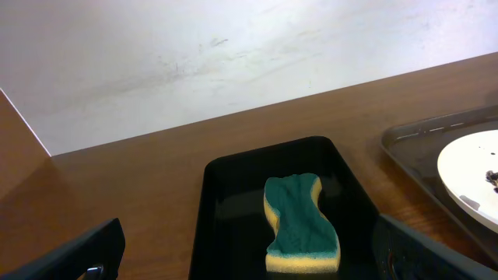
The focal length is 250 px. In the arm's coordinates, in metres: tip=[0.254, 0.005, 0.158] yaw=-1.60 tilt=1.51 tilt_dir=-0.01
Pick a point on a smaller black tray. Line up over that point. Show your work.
Smaller black tray: pixel (234, 233)
Spot straight below the gripper: below the image
Gap right in the image ≈ -0.057 m
Gap up in the image ≈ 0.146 m
Image right, in the arm's axes = (cos(yaw), sin(yaw)) = (cos(-1.60), sin(-1.60)) = (-0.029, -1.000)
Image up, in the arm's axes = (-sin(yaw), cos(yaw)) = (1.000, -0.029)
Move = gap right × image right + gap up × image up = -0.057 × (-0.029, -1.000) + 0.146 × (1.000, -0.029) = (0.148, 0.053) m
New position = tip + move = (0.254, 0.005) + (0.148, 0.053) = (0.402, 0.058) m
Length of the move = √(0.148² + 0.053²) = 0.157 m
Lined up already (within 0.02 m)? 0.157 ≥ 0.02, so no
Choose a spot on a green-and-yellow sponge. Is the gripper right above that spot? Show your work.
Green-and-yellow sponge: pixel (303, 252)
Spot straight below the gripper: below the image
Gap right in the image ≈ 0.021 m
Gap up in the image ≈ 0.083 m
Image right, in the arm's axes = (cos(yaw), sin(yaw)) = (cos(-1.60), sin(-1.60)) = (-0.029, -1.000)
Image up, in the arm's axes = (-sin(yaw), cos(yaw)) = (1.000, -0.029)
Move = gap right × image right + gap up × image up = 0.021 × (-0.029, -1.000) + 0.083 × (1.000, -0.029) = (0.082, -0.023) m
New position = tip + move = (0.254, 0.005) + (0.082, -0.023) = (0.336, -0.018) m
Length of the move = √(0.082² + (-0.023)²) = 0.085 m
Lined up (within 0.02 m)? 0.085 ≥ 0.02, so no
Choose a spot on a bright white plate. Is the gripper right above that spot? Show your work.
Bright white plate: pixel (468, 159)
Spot straight below the gripper: below the image
Gap right in the image ≈ 0.245 m
Gap up in the image ≈ 0.196 m
Image right, in the arm's axes = (cos(yaw), sin(yaw)) = (cos(-1.60), sin(-1.60)) = (-0.029, -1.000)
Image up, in the arm's axes = (-sin(yaw), cos(yaw)) = (1.000, -0.029)
Move = gap right × image right + gap up × image up = 0.245 × (-0.029, -1.000) + 0.196 × (1.000, -0.029) = (0.189, -0.251) m
New position = tip + move = (0.254, 0.005) + (0.189, -0.251) = (0.443, -0.246) m
Length of the move = √(0.189² + (-0.251)²) = 0.314 m
Lined up (within 0.02 m)? 0.314 ≥ 0.02, so no
